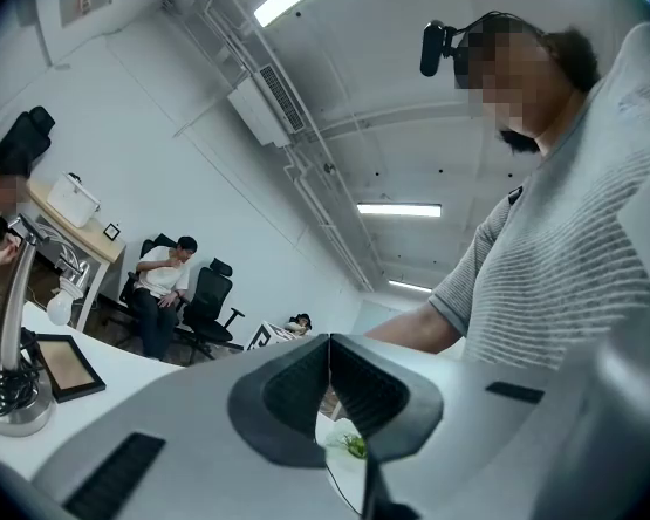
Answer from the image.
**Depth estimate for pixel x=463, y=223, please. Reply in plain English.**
That's 278 cm.

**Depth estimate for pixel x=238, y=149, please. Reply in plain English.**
That's 210 cm.

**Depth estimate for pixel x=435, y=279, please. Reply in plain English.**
That's 480 cm.

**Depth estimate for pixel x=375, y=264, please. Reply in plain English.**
That's 525 cm.

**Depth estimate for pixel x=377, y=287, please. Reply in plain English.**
That's 579 cm.

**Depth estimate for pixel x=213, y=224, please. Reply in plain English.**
That's 210 cm.

